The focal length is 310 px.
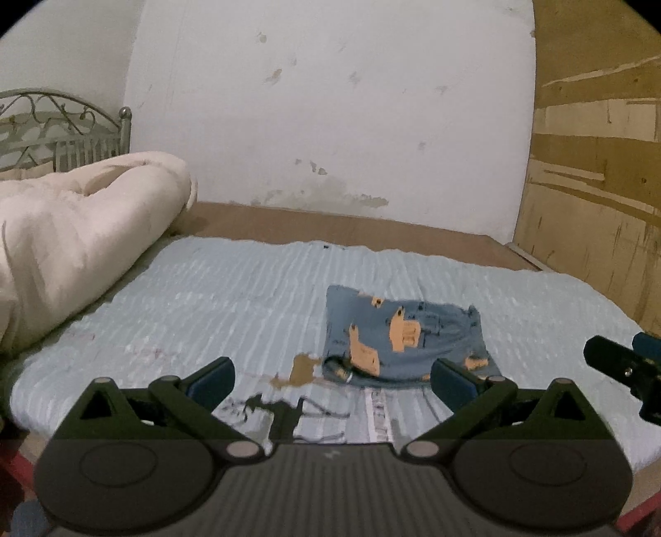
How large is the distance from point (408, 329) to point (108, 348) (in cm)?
39.6

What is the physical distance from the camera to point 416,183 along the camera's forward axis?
145.3 cm

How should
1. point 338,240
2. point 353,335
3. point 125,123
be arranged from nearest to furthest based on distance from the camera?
point 353,335 < point 338,240 < point 125,123

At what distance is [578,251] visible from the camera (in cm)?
94.1

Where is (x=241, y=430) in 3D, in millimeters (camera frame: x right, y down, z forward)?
(-78, 122, 230)

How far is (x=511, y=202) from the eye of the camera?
1441 mm

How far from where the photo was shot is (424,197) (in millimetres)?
1478

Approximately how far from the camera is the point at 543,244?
1208mm

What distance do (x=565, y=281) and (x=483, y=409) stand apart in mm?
881

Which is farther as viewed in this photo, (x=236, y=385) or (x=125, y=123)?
(x=125, y=123)

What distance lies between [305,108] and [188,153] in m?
0.687

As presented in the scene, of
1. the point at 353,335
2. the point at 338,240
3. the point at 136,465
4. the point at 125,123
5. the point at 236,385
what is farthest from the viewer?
the point at 125,123

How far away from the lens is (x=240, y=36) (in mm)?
1168

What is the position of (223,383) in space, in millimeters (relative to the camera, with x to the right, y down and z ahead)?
(-47, 42, 122)

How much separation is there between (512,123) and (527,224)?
55.8cm

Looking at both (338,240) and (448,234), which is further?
(448,234)

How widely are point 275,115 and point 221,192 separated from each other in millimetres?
505

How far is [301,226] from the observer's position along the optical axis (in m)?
1.185

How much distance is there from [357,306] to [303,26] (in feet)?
5.129

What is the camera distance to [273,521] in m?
0.038

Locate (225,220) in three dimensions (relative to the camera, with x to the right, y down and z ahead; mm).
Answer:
(-441, -268, 1180)

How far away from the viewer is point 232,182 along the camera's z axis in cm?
150.1
